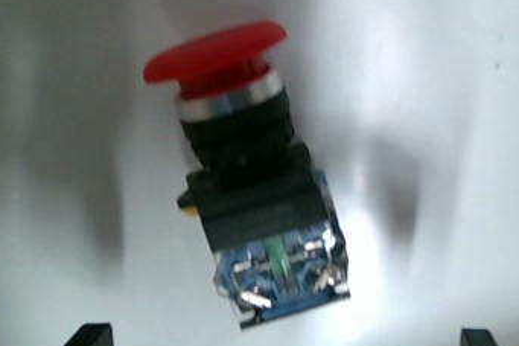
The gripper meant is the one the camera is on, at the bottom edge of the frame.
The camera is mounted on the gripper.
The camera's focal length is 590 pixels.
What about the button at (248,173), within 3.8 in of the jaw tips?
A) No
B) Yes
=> B
